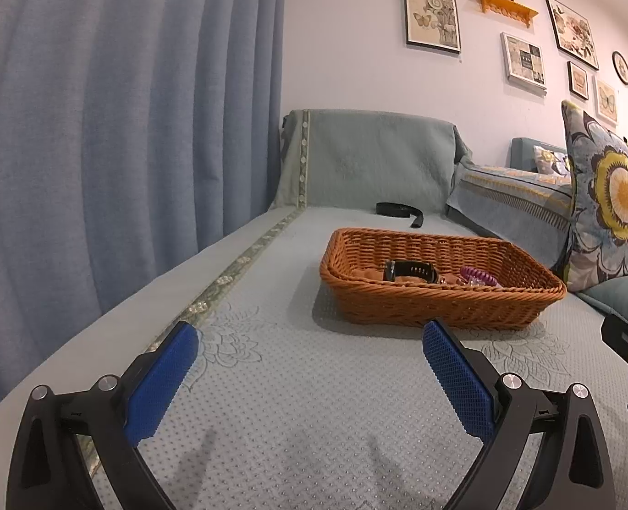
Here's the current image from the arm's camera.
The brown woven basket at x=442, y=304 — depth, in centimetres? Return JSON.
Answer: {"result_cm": 25.3}
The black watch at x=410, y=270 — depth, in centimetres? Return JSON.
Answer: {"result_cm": 32.5}
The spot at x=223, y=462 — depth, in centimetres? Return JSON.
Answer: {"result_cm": 13.5}
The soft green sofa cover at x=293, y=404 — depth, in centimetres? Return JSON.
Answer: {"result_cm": 18.9}
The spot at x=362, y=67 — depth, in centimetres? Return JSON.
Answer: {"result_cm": 116.7}
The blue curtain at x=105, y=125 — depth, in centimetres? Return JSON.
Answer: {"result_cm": 34.2}
